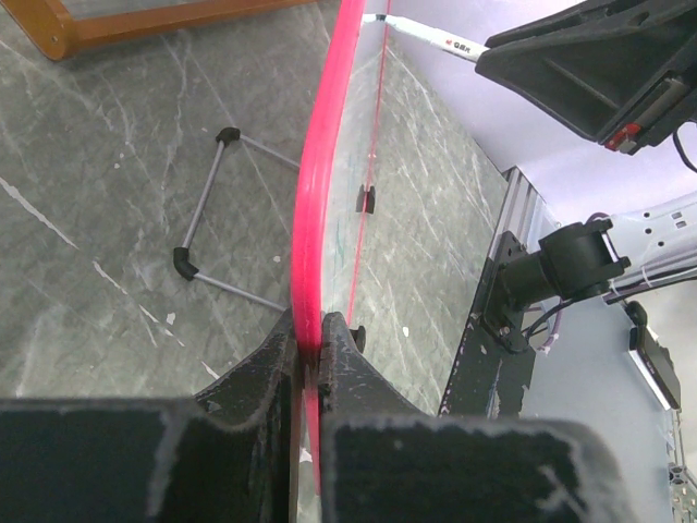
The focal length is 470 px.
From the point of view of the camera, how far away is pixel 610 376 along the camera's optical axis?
77.8cm

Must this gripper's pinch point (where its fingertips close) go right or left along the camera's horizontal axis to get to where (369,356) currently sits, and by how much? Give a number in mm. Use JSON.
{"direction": "right", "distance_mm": 30}

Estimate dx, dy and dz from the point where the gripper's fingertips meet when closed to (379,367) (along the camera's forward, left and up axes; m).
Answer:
(0.294, -0.039, -0.082)

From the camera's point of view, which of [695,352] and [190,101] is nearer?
[190,101]

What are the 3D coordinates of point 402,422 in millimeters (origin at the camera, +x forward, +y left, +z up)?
(34, -4, -12)

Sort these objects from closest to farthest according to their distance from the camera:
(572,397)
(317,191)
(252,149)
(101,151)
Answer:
(317,191) < (101,151) < (252,149) < (572,397)

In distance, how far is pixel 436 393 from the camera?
0.481m

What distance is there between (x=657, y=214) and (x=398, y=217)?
0.289 meters

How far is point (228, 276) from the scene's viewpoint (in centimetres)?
37.2

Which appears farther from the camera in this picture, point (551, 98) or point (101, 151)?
point (101, 151)

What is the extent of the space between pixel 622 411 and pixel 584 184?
14.95 inches

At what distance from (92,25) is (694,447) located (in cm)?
121.4

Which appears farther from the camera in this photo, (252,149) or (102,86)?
(252,149)

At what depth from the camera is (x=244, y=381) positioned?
0.088m

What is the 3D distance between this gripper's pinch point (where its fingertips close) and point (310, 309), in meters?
0.037

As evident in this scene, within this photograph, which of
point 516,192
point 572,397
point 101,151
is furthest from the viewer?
point 516,192

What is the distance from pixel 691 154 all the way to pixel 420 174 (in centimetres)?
44.2

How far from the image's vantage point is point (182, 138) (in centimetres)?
39.3

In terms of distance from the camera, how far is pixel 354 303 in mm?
451

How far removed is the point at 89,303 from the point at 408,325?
0.306 meters

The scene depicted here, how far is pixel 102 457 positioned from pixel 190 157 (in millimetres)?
391

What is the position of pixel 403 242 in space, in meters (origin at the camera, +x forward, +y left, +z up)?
(0.543, -0.063, 0.022)

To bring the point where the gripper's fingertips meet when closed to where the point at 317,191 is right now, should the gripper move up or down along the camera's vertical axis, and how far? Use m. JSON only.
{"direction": "up", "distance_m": 0.032}

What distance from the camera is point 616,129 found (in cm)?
26.1

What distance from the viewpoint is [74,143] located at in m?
0.329

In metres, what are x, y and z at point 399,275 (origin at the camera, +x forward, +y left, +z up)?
(0.516, -0.055, -0.015)

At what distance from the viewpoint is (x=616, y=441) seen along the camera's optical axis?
704 mm
